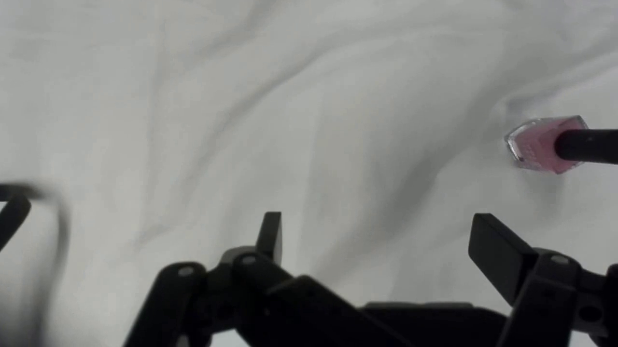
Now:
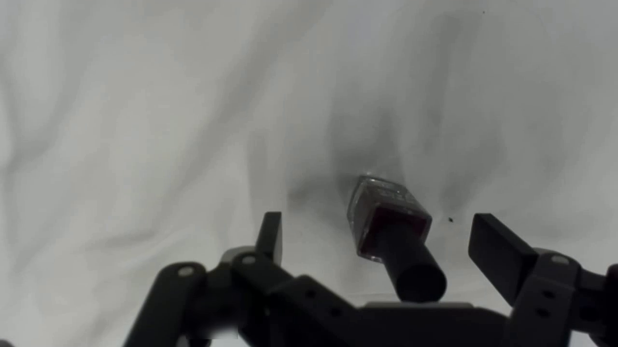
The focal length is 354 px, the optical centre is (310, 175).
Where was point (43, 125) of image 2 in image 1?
hidden
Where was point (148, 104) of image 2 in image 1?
hidden
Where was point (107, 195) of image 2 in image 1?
hidden
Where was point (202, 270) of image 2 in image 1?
on the gripper
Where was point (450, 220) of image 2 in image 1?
out of view
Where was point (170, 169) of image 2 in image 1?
hidden
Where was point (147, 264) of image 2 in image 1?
out of view
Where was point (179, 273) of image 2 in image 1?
on the gripper
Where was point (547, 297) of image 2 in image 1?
on the gripper
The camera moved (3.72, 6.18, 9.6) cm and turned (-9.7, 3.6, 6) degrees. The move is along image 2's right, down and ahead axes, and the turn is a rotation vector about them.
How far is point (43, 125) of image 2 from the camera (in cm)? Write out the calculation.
Same point in image 1: hidden, so can't triangulate
Estimated depth ≈ 18.3 cm
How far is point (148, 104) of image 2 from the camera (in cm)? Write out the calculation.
Same point in image 1: hidden, so can't triangulate
Estimated depth ≈ 18.1 cm
